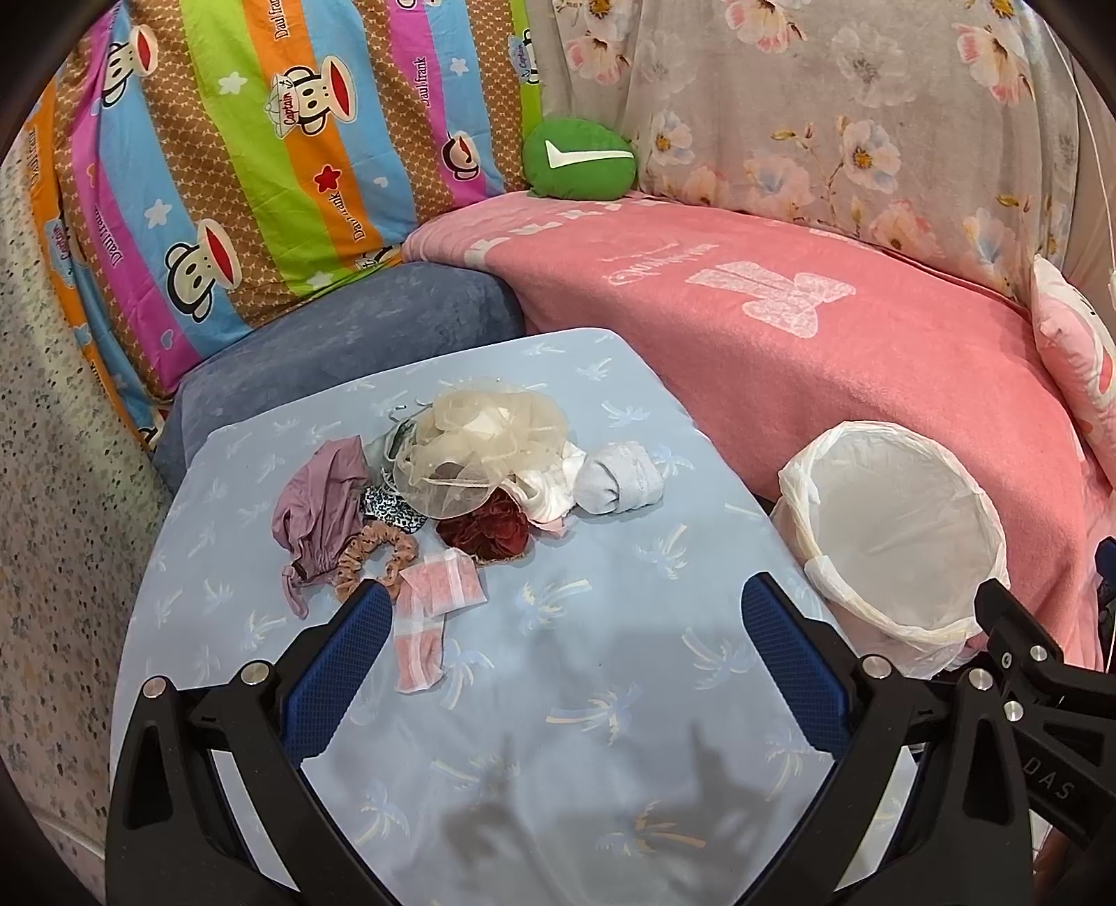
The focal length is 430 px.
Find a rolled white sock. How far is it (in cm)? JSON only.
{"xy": [618, 478], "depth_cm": 31.3}
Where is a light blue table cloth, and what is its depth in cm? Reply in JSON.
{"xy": [558, 697], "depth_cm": 23.4}
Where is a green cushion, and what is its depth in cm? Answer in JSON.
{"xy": [578, 161], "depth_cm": 105.6}
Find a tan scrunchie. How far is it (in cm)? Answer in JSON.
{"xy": [376, 550], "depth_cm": 32.5}
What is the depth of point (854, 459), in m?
0.388
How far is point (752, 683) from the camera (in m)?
0.225
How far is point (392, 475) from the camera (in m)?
0.354
